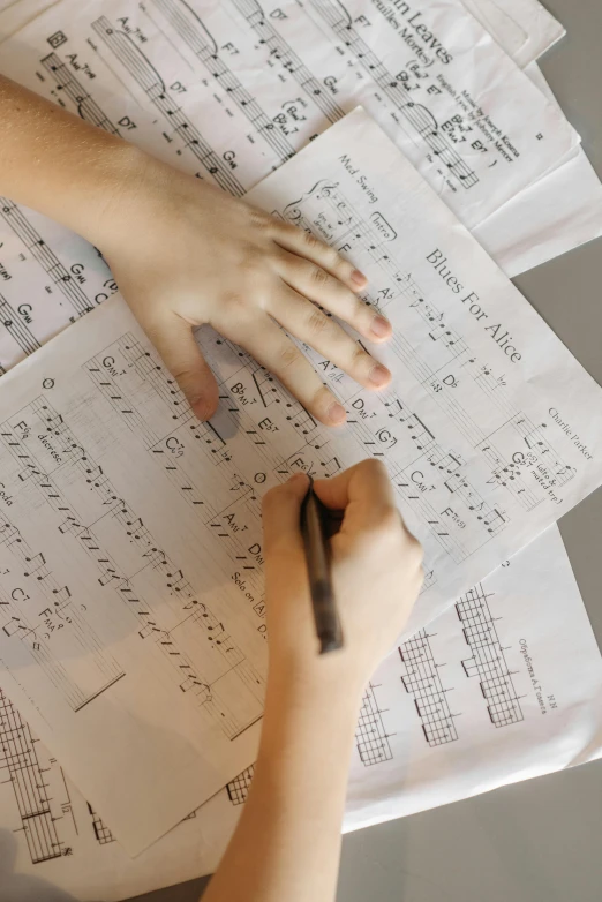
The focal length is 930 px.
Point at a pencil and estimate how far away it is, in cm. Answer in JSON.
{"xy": [320, 570], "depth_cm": 41.5}
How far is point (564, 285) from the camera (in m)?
0.499
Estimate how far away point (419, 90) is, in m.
0.504
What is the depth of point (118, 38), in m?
0.500
